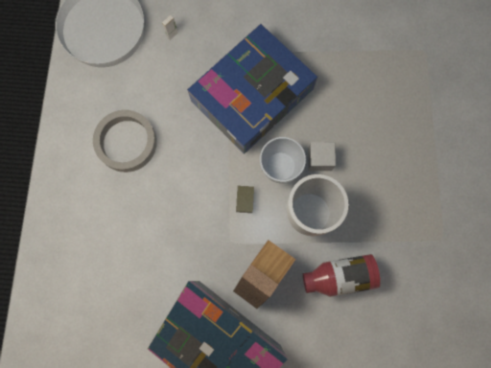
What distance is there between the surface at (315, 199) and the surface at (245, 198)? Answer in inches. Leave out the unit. 4.4
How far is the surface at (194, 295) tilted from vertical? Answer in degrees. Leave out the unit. 42
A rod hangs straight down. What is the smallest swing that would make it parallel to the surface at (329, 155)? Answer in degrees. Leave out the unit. 90
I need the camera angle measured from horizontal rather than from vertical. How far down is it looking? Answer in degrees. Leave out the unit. 79
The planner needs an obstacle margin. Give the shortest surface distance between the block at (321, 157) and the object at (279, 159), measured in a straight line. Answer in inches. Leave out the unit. 0.4
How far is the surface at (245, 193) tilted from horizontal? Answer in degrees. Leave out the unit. 0
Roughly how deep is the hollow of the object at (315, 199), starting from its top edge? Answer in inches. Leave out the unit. 3.9
